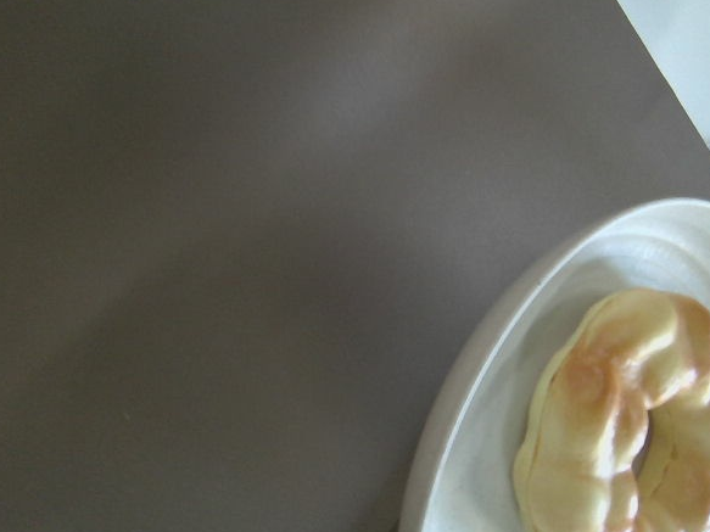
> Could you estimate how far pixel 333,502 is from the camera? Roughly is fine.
27 cm.
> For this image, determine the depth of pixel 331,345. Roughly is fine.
Depth: 27 cm.
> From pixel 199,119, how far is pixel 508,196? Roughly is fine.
The distance is about 16 cm.
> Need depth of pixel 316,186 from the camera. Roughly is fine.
It's roughly 27 cm from the lens.
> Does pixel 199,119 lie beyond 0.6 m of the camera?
no
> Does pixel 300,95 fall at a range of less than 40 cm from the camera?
yes
